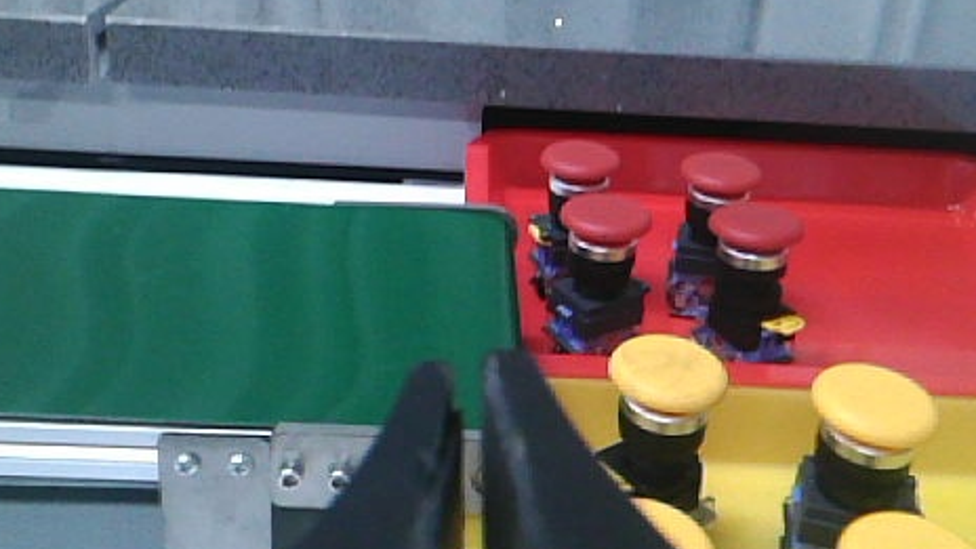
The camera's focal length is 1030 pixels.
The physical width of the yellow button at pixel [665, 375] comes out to 4 centimeters.
